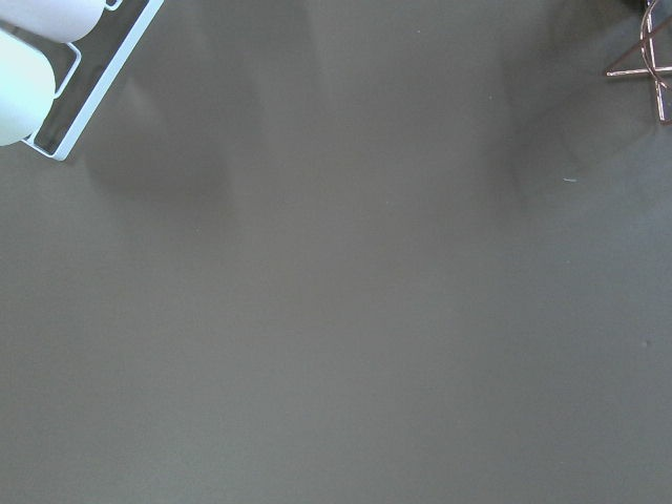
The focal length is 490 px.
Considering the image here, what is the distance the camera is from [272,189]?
15.43 inches

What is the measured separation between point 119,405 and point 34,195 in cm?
18.5

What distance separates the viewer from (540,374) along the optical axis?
38.1 centimetres

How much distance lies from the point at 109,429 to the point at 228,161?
9.32 inches

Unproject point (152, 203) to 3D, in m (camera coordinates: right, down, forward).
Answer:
(-0.149, -0.042, 0.395)

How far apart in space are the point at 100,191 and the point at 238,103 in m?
0.134

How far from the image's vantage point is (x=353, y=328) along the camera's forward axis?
0.387m

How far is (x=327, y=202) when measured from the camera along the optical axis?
15.35 inches

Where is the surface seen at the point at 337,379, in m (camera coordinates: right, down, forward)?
(0.001, 0.099, 0.387)

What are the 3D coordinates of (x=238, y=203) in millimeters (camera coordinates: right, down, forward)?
(-78, -42, 393)

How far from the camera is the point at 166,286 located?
1.291 feet

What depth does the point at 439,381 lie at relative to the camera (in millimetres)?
383

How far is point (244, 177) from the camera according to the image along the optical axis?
1.289 feet

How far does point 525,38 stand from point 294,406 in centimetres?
34.5

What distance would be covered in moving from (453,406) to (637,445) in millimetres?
145

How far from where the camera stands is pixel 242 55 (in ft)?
1.295

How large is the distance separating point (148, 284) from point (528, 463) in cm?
33.2

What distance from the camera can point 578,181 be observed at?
38.3 centimetres
